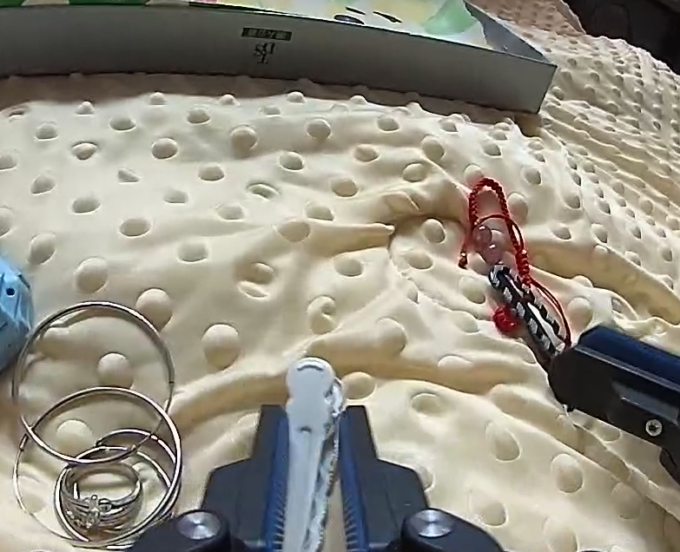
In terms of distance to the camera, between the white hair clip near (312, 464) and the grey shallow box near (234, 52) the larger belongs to the grey shallow box.
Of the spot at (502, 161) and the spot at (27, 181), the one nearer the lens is the spot at (27, 181).
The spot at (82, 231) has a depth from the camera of 6 in.
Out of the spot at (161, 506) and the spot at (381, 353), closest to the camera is the spot at (161, 506).
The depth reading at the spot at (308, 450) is 5 in.
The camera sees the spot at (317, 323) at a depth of 6 in.
